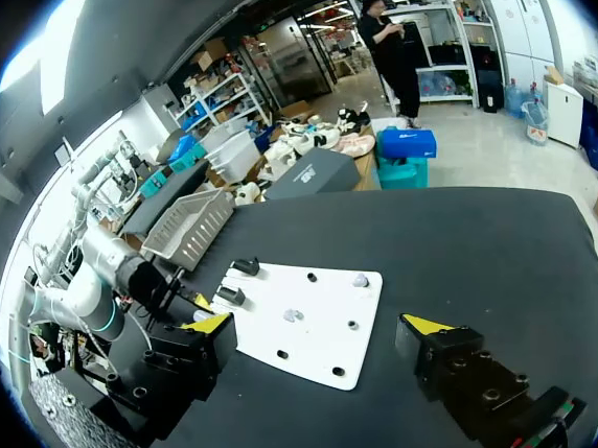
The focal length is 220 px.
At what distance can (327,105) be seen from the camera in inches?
146.50

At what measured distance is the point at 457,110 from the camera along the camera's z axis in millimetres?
1951

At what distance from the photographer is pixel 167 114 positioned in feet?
13.11

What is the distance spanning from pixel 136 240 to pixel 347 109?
3134 mm

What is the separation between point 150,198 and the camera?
74.42 inches

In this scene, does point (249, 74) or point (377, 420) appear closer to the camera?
point (377, 420)

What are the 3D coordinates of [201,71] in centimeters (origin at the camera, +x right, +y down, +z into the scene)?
(-188.1, -286.0, 310.5)

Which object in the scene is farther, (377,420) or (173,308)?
(173,308)

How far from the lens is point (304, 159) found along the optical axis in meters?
0.89

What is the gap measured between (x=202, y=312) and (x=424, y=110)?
3082mm

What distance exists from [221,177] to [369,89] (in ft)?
11.44

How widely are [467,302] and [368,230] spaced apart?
194 millimetres

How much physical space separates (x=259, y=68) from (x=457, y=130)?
9.663ft

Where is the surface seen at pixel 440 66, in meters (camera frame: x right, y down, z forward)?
(1.612, -1.935, 1.710)

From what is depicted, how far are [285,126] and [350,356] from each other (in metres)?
1.36

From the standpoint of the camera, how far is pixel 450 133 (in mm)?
1700

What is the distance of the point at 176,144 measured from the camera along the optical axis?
11.790 feet

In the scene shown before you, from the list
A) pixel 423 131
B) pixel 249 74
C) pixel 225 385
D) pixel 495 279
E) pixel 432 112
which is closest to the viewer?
pixel 495 279

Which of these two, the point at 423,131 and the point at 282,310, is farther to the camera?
the point at 423,131

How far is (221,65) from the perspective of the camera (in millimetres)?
2762

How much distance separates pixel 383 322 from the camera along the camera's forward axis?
0.23m

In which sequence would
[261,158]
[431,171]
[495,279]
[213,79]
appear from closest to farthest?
[495,279] < [431,171] < [261,158] < [213,79]

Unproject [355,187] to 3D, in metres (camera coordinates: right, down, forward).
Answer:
(0.228, -0.150, 0.861)
